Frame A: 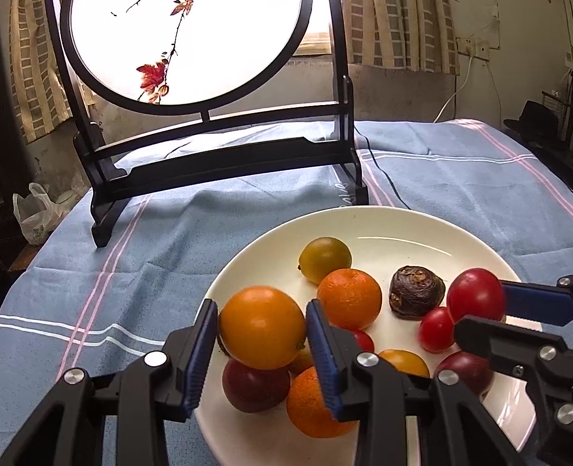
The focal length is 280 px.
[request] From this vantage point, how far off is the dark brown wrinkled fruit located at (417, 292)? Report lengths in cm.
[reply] Estimated at 18 centimetres.
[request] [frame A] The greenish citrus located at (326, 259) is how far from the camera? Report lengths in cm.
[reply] The greenish citrus located at (326, 259) sits about 21 centimetres away.
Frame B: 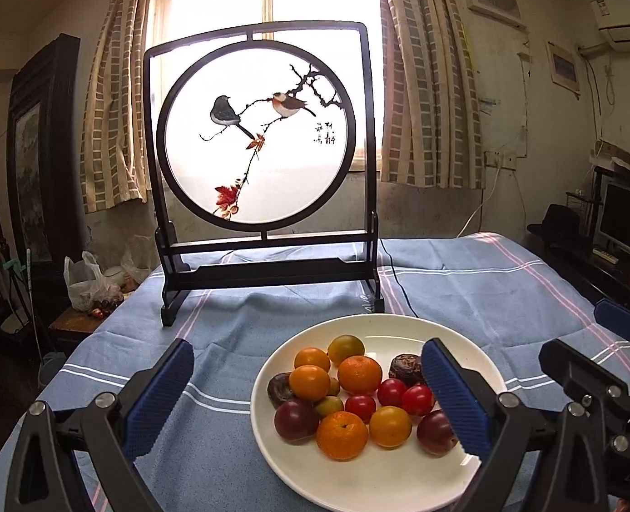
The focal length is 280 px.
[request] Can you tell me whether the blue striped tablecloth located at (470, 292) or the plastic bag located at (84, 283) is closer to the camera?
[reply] Pretty sure it's the blue striped tablecloth.
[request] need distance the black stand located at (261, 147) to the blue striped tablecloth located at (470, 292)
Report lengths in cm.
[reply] It comes to 43 centimetres.
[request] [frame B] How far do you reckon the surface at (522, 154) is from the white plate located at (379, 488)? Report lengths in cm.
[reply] Somewhere around 142 centimetres.
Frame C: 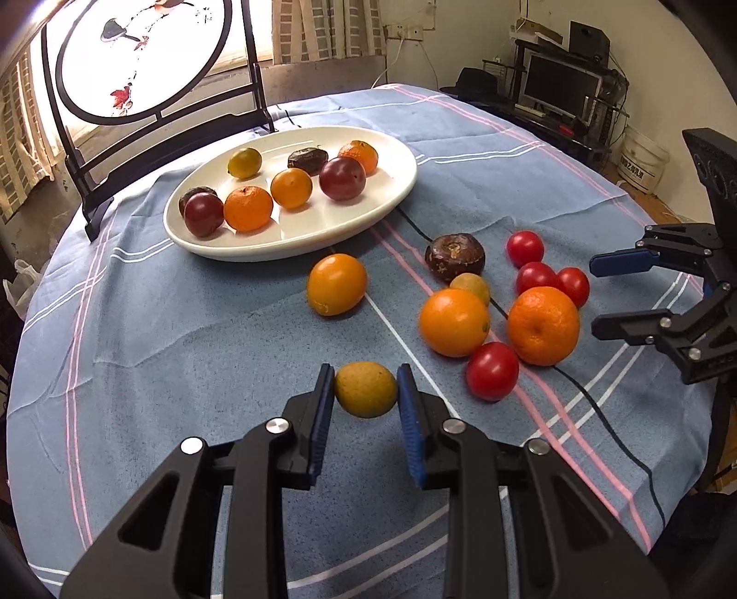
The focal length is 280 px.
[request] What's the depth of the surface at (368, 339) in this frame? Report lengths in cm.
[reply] I'd estimate 17 centimetres.
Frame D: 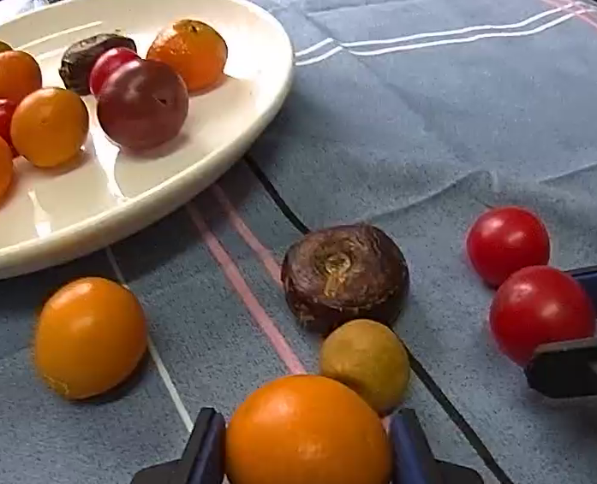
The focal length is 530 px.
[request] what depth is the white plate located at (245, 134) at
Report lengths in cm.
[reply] Depth: 19 centimetres.
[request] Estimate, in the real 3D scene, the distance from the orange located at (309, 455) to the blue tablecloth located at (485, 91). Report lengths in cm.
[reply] About 25 centimetres apart.
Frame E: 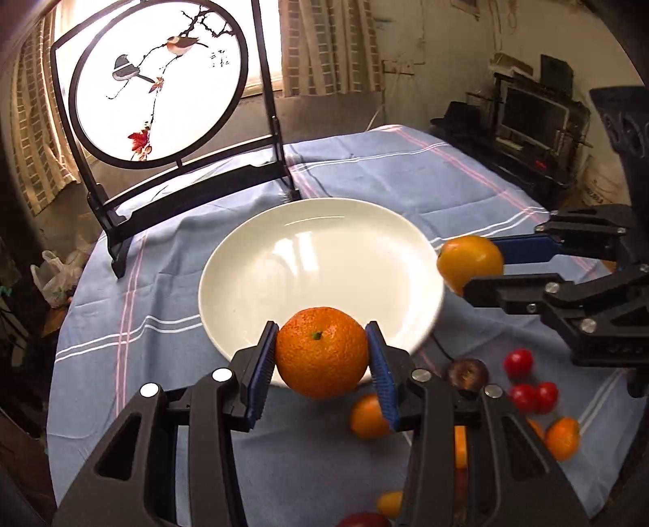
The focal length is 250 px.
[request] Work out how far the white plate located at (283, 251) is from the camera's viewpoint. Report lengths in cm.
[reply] Roughly 31 centimetres from the viewpoint.
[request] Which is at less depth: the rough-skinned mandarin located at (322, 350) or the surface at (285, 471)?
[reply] It's the rough-skinned mandarin located at (322, 350).
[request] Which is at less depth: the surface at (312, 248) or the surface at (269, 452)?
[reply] The closer one is the surface at (269, 452).
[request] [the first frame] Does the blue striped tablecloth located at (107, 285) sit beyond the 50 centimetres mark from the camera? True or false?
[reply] false
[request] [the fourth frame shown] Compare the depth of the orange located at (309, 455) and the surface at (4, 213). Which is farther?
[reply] Farther: the surface at (4, 213)
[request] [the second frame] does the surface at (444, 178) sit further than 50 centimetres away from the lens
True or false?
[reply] true
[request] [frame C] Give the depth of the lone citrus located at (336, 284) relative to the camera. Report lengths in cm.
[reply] Roughly 16 centimetres from the viewpoint.
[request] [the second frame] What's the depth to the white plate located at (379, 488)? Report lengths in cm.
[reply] The white plate located at (379, 488) sits about 16 centimetres away.
